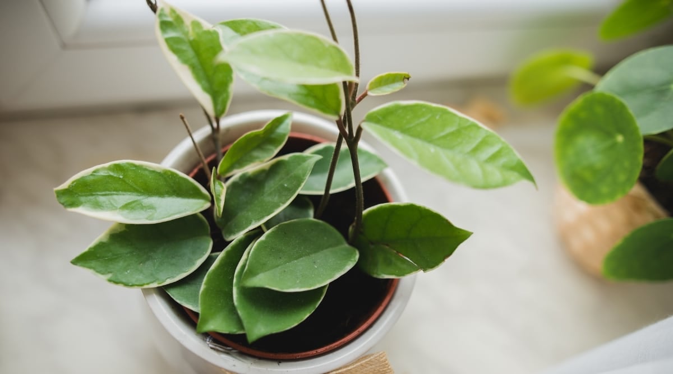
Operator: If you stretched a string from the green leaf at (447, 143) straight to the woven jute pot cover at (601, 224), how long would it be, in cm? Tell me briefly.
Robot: Around 24.8 cm.
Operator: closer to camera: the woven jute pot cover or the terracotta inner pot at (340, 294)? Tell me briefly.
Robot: That would be the terracotta inner pot.
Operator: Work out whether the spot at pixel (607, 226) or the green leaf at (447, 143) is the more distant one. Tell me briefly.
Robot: It would be the spot at pixel (607, 226).
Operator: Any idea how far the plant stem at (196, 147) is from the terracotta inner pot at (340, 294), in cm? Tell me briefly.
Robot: Straight line: 10.7 cm.
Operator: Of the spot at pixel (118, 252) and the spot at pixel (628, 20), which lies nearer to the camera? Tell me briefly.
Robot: I'd say the spot at pixel (118, 252).
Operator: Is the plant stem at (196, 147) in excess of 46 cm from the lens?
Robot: no
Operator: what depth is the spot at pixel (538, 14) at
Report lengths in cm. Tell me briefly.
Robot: About 49.0 cm.
